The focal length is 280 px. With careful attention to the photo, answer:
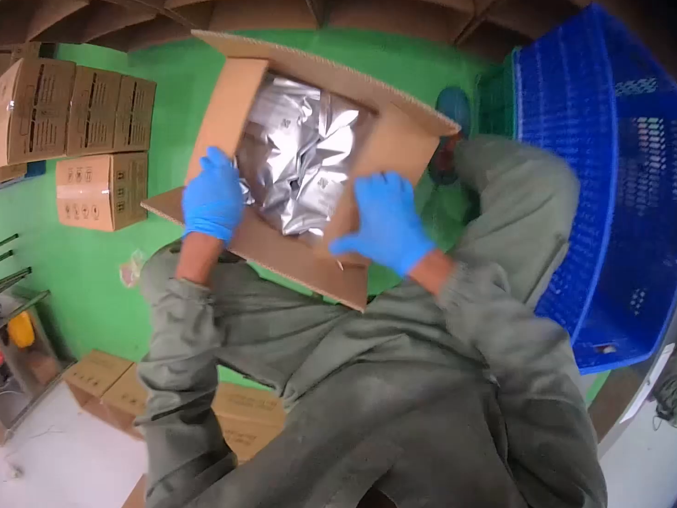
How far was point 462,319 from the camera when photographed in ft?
0.955

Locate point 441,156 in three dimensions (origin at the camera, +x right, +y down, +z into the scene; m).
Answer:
(0.282, -0.264, 0.703)

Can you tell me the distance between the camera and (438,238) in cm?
76.4

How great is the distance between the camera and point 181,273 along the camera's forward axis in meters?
0.301

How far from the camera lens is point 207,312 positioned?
0.298m

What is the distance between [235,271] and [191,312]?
134 millimetres

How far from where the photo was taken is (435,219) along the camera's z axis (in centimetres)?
76.0

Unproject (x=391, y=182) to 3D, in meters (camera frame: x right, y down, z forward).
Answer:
(0.070, -0.093, 0.357)

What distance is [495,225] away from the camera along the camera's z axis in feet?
1.145

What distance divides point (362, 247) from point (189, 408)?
0.958 feet

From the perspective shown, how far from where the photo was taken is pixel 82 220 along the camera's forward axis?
0.640m

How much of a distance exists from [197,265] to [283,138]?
0.249 meters

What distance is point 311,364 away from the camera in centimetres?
39.5

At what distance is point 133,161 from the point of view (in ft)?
2.263

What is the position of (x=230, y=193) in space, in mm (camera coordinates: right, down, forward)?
(-132, -76, 328)
